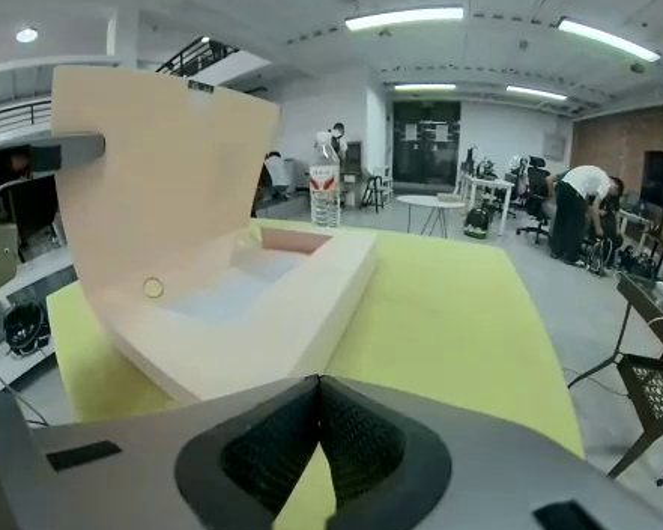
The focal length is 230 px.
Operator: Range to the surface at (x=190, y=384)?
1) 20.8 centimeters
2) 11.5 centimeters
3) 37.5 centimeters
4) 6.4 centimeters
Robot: 2
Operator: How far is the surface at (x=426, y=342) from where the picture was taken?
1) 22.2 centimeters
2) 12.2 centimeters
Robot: 1
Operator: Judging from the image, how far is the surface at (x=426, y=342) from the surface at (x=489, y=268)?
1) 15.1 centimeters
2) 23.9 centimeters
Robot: 2
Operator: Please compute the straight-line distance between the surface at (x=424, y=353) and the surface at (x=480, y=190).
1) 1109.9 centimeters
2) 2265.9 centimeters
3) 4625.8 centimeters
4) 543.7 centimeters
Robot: 4
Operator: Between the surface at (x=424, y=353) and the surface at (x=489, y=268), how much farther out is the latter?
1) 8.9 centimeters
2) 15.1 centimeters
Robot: 2
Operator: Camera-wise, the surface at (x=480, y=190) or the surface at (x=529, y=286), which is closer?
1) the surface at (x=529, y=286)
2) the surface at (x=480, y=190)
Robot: 1
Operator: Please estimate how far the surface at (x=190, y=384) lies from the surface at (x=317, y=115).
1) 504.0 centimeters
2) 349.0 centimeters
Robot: 1
